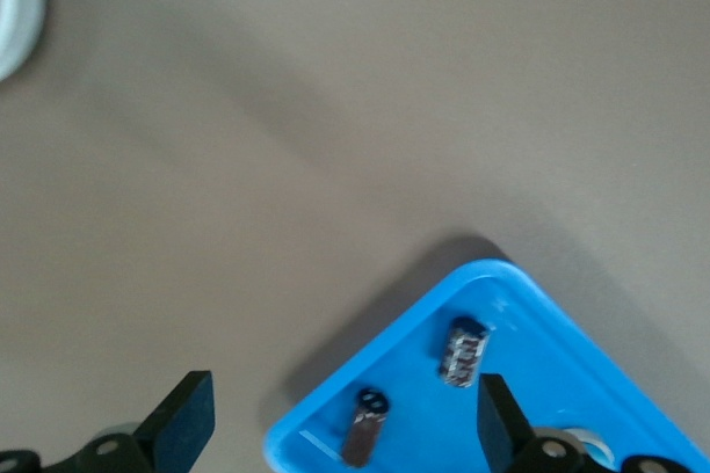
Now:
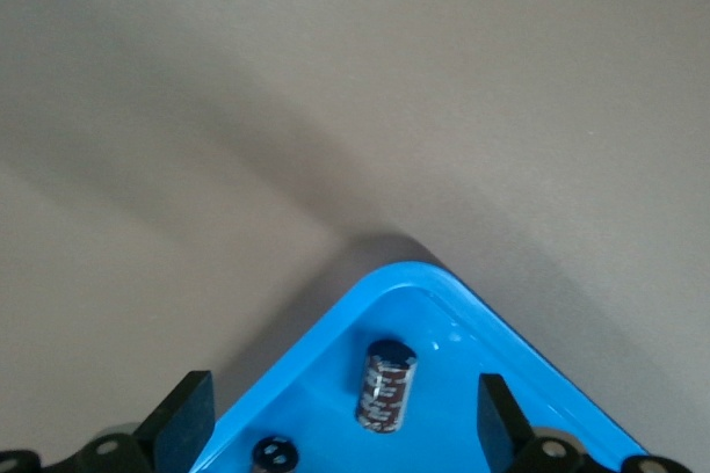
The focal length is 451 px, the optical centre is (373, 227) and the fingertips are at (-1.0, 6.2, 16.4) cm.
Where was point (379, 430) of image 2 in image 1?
[457, 385]
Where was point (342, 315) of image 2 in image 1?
[433, 300]
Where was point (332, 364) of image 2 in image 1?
[421, 336]
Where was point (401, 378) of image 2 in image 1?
[477, 346]
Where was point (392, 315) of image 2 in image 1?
[472, 298]
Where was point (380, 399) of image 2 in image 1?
[460, 361]
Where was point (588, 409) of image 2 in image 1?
[623, 378]
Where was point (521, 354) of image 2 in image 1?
[572, 334]
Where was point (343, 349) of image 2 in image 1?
[431, 323]
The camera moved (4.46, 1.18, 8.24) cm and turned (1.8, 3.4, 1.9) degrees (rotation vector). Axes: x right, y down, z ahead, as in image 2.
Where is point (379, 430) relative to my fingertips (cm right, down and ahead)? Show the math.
In image 1: (457, 385)
Lens distortion: small
Without the rotation = (457, 385) rotated by (-1.8, -3.4, -1.9) degrees = (436, 397)
Parallax in x = 436 - 379 = 57 px
Pixels from centre = 436 - 373 = 63 px
Depth = (focal length × move right - pixels from centre × move ahead) / parallax = (451 × 4.46 - 63 × 8.24) / 57 = (2011.46 - 519.12) / 57 = 1492.34 / 57 = 26.2 cm
Right of the camera = (x - centre x) × depth / focal length = (379 - 373) × 26.2 / 451 = 0.3 cm
Down from the camera = (y - centre y) × depth / focal length = (430 - 227) × 26.2 / 451 = 11.8 cm
Offset = (right, down, depth) - fingertips = (0.3, 11.8, 26.2) - (-1.0, 6.2, 16.4) = (1.3, 5.6, 9.8) cm
Would the fingertips close on that exact spot? no
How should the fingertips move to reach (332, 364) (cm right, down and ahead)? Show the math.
In image 1: (421, 336)
Lens distortion: small
Without the rotation = (421, 336) rotated by (-1.8, -3.4, -1.9) degrees = (398, 349)
Parallax in x = 398 - 332 = 66 px
Pixels from centre = 398 - 373 = 25 px
Depth = (focal length × move right - pixels from centre × move ahead) / parallax = (451 × 4.46 - 25 × 8.24) / 66 = (2011.46 - 206) / 66 = 1805.46 / 66 = 27.4 cm
Right of the camera = (x - centre x) × depth / focal length = (332 - 373) × 27.4 / 451 = -2.5 cm
Down from the camera = (y - centre y) × depth / focal length = (364 - 227) × 27.4 / 451 = 8.3 cm
Offset = (right, down, depth) - fingertips = (-2.5, 8.3, 27.4) - (-1.0, 6.2, 16.4) = (-1.5, 2.1, 11.0) cm
Would the fingertips close on that exact spot? no
